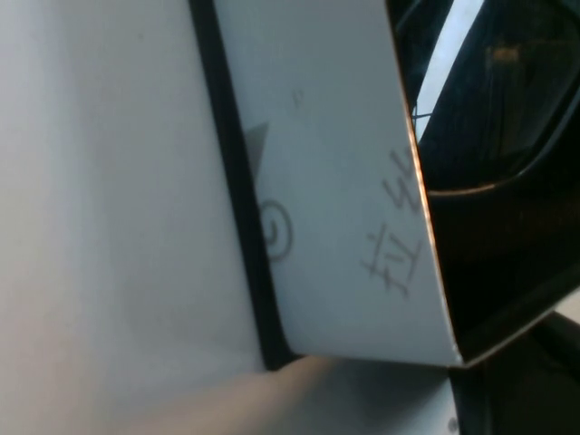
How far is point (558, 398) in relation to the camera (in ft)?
0.257

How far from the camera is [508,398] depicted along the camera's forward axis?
0.075 m

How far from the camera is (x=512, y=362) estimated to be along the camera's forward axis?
8.6cm

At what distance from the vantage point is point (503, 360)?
8.6 cm

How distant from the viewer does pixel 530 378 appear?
82 millimetres

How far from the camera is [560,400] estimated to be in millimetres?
78
